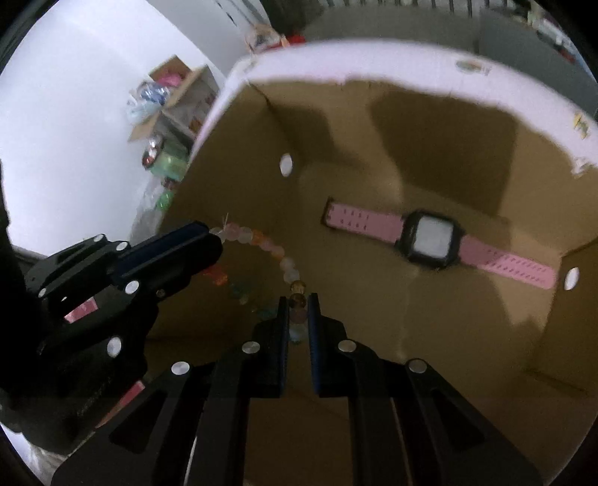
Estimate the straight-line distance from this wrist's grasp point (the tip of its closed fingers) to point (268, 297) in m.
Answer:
0.084

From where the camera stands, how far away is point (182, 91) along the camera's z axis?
2.609ft

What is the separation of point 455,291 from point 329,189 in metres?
0.142

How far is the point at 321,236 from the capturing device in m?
0.202

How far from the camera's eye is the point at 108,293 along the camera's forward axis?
0.061 meters

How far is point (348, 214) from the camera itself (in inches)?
7.65

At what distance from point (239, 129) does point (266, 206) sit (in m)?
0.077

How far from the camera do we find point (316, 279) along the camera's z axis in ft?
0.639

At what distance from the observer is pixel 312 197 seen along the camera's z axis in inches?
8.49

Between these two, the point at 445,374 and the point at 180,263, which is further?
the point at 445,374

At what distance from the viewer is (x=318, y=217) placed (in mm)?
207

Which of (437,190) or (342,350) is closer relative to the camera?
(342,350)

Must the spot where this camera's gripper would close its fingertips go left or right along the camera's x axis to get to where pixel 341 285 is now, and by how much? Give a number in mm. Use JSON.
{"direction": "right", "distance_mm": 37}

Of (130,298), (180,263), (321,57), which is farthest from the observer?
(321,57)

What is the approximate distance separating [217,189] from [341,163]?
0.118 m

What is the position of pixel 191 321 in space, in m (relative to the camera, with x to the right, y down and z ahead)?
(-0.085, 0.060, 0.167)

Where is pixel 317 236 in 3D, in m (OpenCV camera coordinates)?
(0.019, -0.010, 0.204)

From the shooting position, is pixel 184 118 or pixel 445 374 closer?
pixel 445 374

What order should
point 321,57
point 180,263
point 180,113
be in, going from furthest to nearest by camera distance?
1. point 180,113
2. point 321,57
3. point 180,263

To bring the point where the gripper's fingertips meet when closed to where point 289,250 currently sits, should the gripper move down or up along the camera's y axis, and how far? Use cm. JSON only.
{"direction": "up", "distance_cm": 3.4}

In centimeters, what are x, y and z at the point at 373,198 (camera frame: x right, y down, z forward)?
(6.8, -4.3, 18.8)

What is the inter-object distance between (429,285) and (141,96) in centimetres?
139.6

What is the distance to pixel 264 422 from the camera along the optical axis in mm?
106

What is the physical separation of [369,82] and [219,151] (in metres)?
0.113

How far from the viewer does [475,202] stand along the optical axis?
0.142 meters

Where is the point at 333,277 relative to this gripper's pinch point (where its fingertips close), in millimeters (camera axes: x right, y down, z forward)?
(31, -12, 60)

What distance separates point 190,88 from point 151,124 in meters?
0.277
